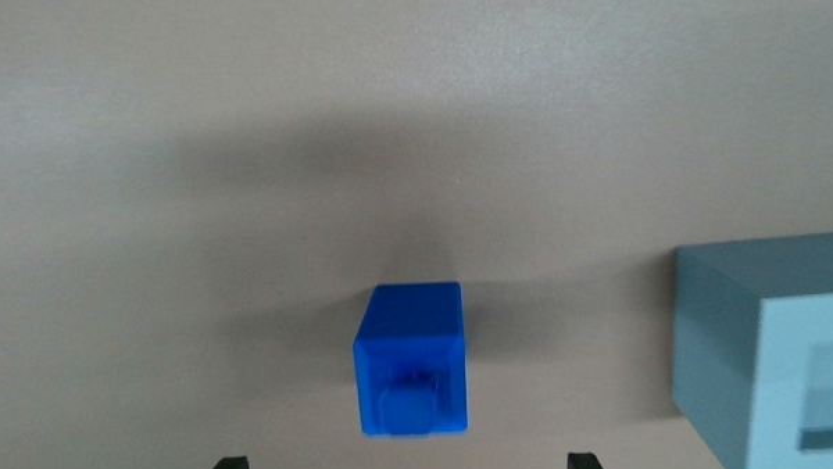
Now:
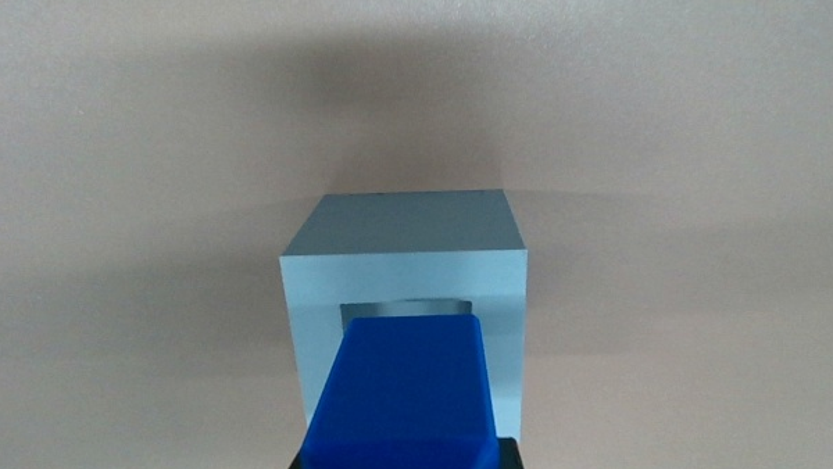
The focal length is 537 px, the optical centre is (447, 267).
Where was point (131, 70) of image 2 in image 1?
[513, 142]
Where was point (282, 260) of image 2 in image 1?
[764, 308]
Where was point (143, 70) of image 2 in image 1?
[525, 141]
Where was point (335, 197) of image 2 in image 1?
[696, 251]
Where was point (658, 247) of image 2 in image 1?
out of view
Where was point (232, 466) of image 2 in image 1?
out of view
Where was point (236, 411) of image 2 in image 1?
out of view
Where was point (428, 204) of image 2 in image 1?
[805, 251]
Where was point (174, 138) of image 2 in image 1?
[543, 203]
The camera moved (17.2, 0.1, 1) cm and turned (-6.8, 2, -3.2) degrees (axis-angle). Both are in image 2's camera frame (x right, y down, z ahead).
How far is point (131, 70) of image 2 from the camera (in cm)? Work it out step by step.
In image 1: (513, 142)
Lens distortion: small
With the camera's turn undone = (513, 142) rotated by (6.8, -2, 3.2) degrees = (505, 77)
Shift in x = 505 - 131 = 374 px
Pixels from centre = 505 - 447 = 58 px
Depth = (focal length * move right - pixels from centre * move ahead) / shift = (537 * 17.2 - 58 * 1) / 374 = (9236.4 - 58) / 374 = 9178.4 / 374 = 24.5 cm
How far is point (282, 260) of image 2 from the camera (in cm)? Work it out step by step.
In image 1: (764, 308)
Lens distortion: small
With the camera's turn undone = (764, 308) rotated by (6.8, -2, 3.2) degrees = (737, 261)
Shift in x = 737 - 282 = 455 px
Pixels from centre = 737 - 447 = 290 px
Depth = (focal length * move right - pixels from centre * move ahead) / shift = (537 * 17.2 - 290 * 1) / 455 = (9236.4 - 290) / 455 = 8946.4 / 455 = 19.7 cm
